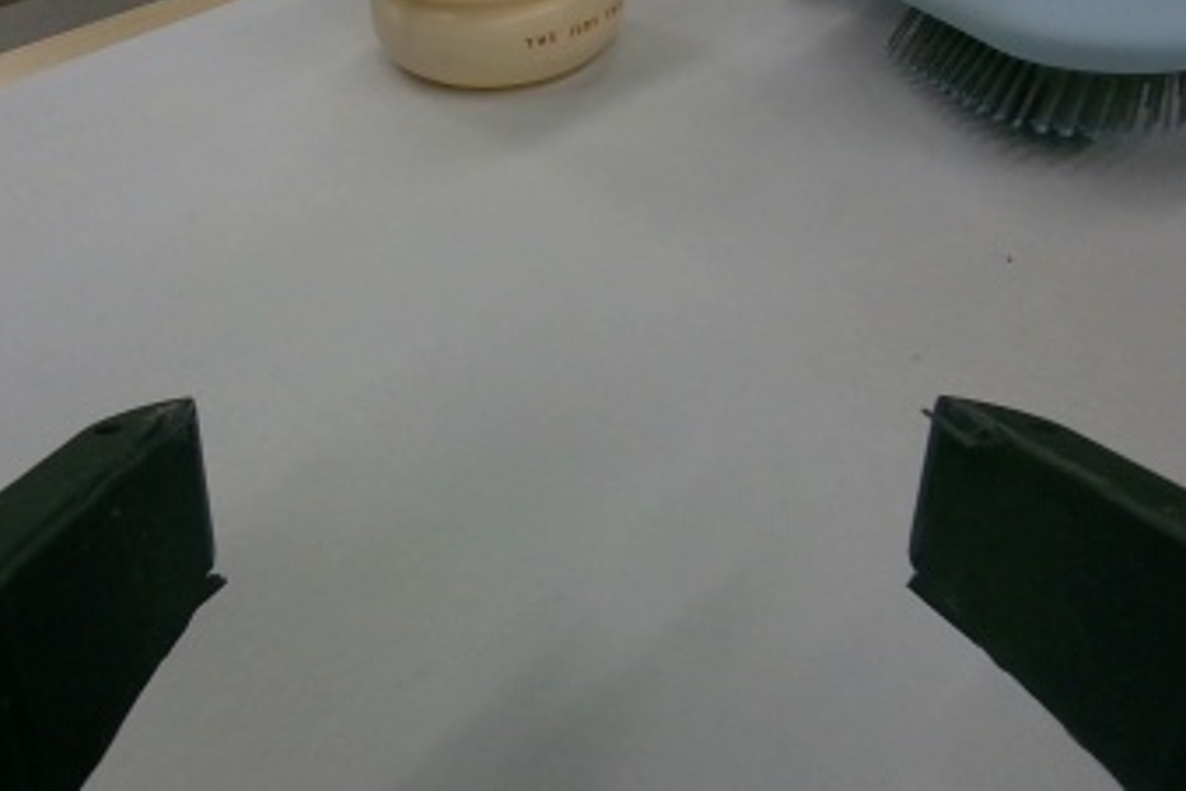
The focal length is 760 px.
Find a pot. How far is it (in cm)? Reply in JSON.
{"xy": [498, 12], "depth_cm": 27.4}
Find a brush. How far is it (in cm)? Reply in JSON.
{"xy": [1065, 22], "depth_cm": 23.7}
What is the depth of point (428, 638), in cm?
15.4
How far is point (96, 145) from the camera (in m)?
0.298
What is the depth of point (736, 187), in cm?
24.8
